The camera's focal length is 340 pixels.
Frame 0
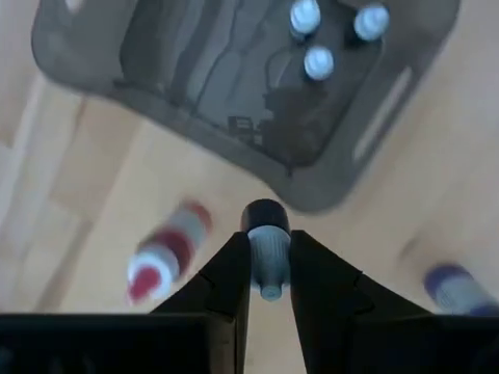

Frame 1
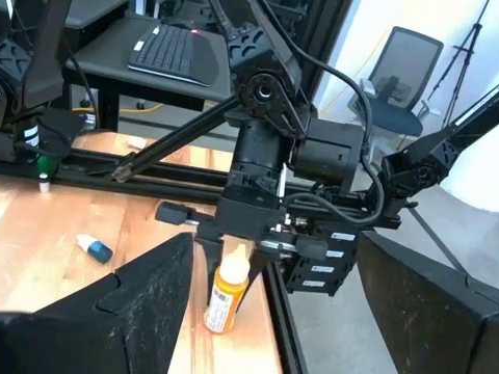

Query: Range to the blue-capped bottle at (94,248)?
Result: Estimated at 39.6 centimetres.
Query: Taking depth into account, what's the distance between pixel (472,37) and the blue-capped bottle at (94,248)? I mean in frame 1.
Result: roughly 298.9 centimetres
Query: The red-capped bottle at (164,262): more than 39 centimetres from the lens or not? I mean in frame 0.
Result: no
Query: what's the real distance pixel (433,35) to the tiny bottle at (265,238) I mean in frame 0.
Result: My estimate is 21.5 centimetres.
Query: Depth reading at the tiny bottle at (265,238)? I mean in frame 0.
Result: I'd estimate 10.0 centimetres.
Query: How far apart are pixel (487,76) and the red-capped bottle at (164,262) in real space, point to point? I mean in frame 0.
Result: It comes to 24.8 centimetres.
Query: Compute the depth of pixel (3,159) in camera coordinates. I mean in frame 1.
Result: It's 44.9 centimetres away.
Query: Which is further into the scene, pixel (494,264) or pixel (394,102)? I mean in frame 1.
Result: Pixel (394,102).
